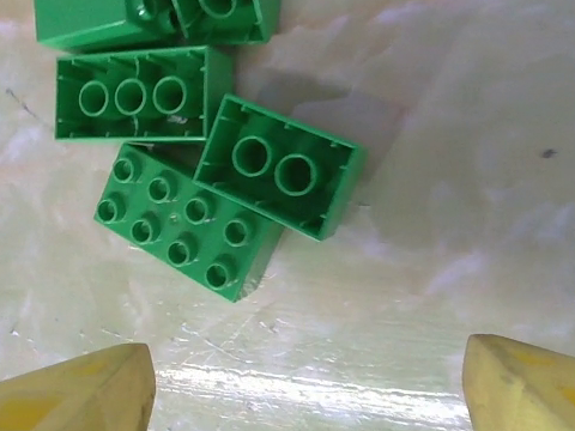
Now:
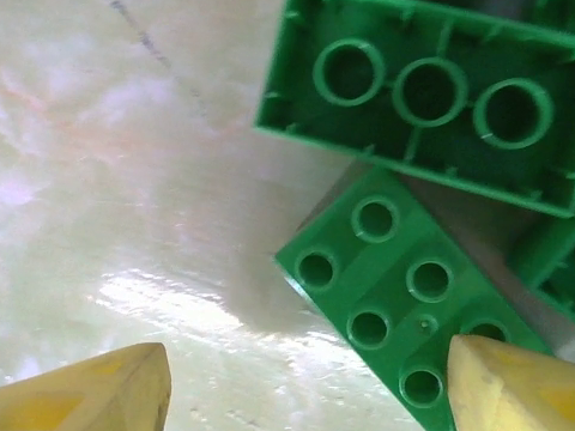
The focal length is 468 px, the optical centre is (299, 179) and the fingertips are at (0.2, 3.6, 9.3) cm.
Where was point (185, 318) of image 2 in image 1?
[68, 270]
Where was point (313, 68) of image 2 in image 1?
[78, 101]
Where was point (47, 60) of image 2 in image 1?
out of view
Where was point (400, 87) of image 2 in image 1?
[116, 98]
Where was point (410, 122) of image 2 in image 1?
[127, 115]
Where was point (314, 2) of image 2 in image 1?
[71, 67]
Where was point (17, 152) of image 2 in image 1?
out of view
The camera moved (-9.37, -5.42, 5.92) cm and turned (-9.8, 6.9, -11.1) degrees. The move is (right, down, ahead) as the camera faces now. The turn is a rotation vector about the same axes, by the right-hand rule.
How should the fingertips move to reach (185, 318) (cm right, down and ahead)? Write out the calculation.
Same point in image 1: (68, 270)
Lens distortion: small
With the camera's turn undone = (68, 270) rotated by (9.8, -6.9, 11.1) degrees = (-10, 138)
Shift in x = -10 - 185 = -195 px
Pixels from centre = -10 - 299 = -309 px
Depth = (focal length · move right - pixels from centre · move ahead) / shift = (468 · (-9.37) - (-309) · 5.92) / (-195) = (-4385.16 - (-1829.28)) / (-195) = -2555.88 / (-195) = 13.1 cm
Right of the camera = (x - centre x) · depth / focal length = (185 - 299) · 13.1 / 468 = -3.2 cm
Down from the camera = (y - centre y) · depth / focal length = (318 - 179) · 13.1 / 468 = 3.9 cm
From the fingertips = (right, down, depth) - fingertips = (-3.2, 3.9, 13.1) - (0.2, 3.6, 9.3) = (-3.4, 0.3, 3.8) cm
Between the fingers? no
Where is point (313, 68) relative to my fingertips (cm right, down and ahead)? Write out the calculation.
Same point in image 1: (78, 101)
Lens distortion: small
With the camera's turn undone = (78, 101) rotated by (9.8, -6.9, 11.1) degrees = (20, -46)
Shift in x = 20 - 313 = -293 px
Pixels from centre = 20 - 299 = -279 px
Depth = (focal length · move right - pixels from centre · move ahead) / shift = (468 · (-9.37) - (-279) · 5.92) / (-293) = (-4385.16 - (-1651.68)) / (-293) = -2733.48 / (-293) = 9.3 cm
Right of the camera = (x - centre x) · depth / focal length = (313 - 299) · 9.3 / 468 = 0.3 cm
Down from the camera = (y - centre y) · depth / focal length = (68 - 179) · 9.3 / 468 = -2.2 cm
From the fingertips = (right, down, depth) - fingertips = (0.3, -2.2, 9.3) - (0.2, 3.6, 9.3) = (0.1, -5.8, 0.0) cm
Between the fingers? no
